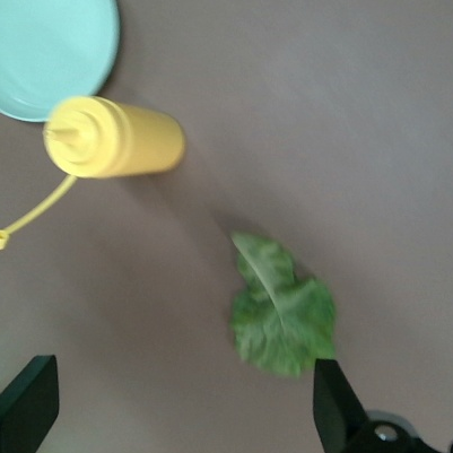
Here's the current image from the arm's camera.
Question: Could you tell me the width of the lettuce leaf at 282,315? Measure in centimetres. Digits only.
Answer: 11.0

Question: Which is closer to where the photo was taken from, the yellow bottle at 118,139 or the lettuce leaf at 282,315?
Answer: yellow bottle

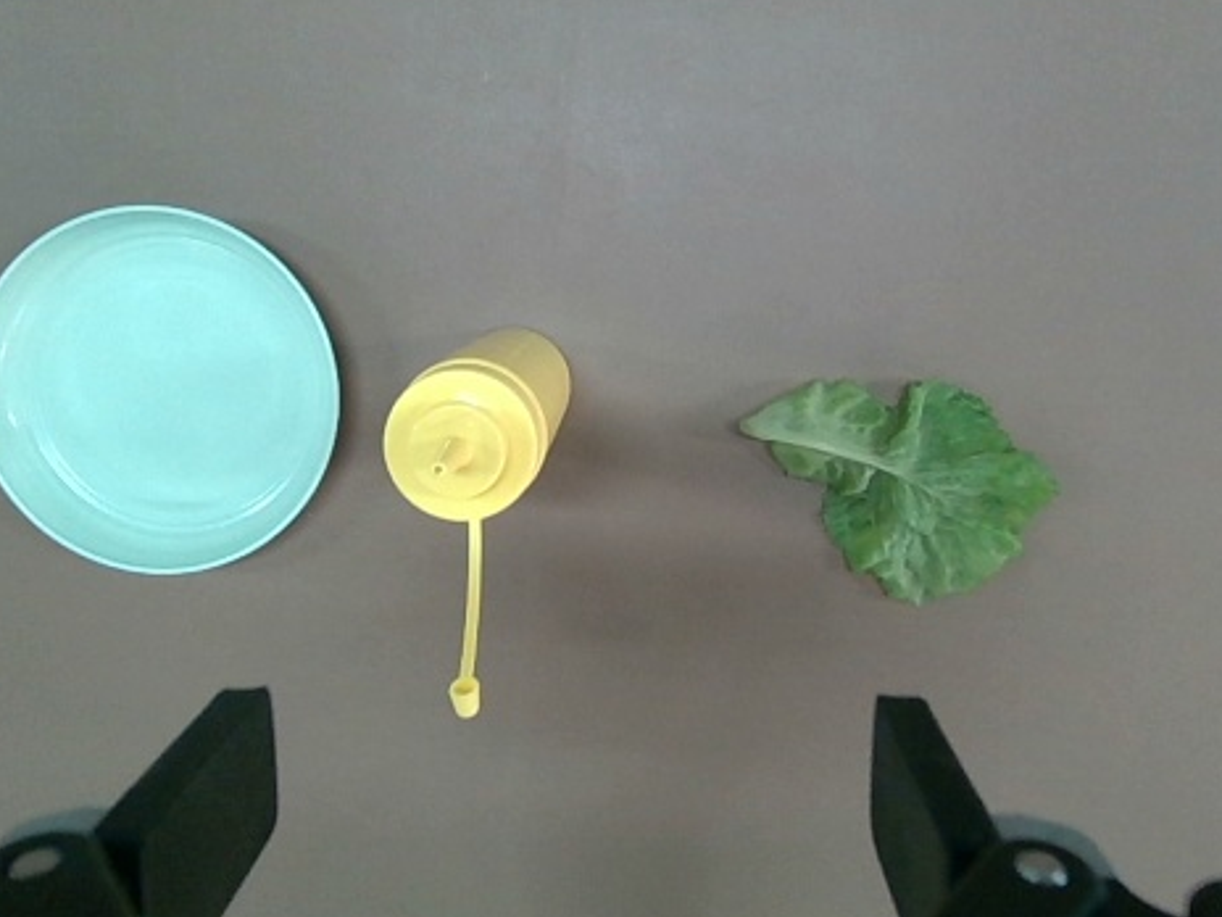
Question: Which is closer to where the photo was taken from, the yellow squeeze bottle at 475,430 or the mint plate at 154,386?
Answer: yellow squeeze bottle

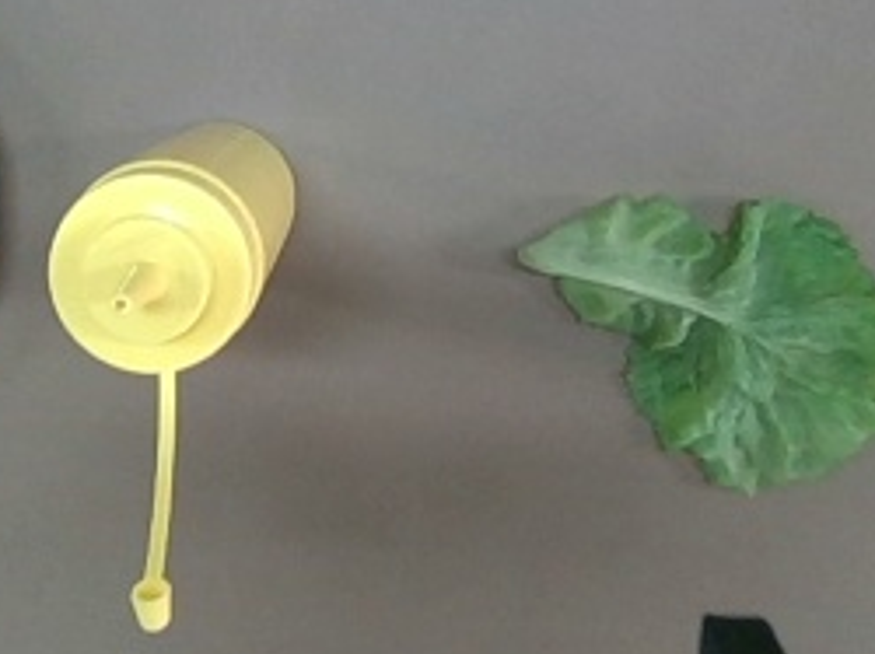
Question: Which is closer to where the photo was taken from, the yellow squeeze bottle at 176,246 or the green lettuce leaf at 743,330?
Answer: yellow squeeze bottle

